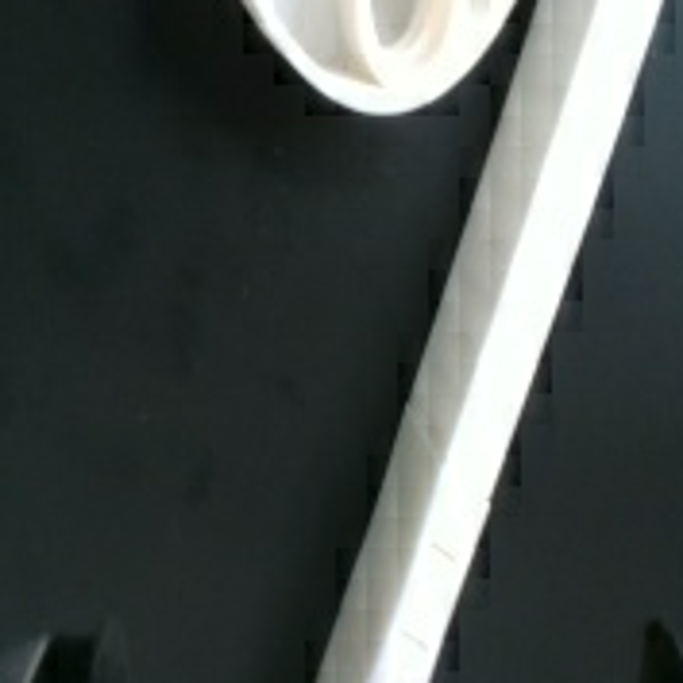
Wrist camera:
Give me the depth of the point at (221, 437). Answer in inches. 8 in
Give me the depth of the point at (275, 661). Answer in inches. 9 in
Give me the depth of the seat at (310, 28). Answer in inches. 7 in
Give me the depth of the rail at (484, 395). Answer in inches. 8 in
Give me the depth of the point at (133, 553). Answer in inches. 8 in
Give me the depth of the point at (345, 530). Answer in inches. 9 in
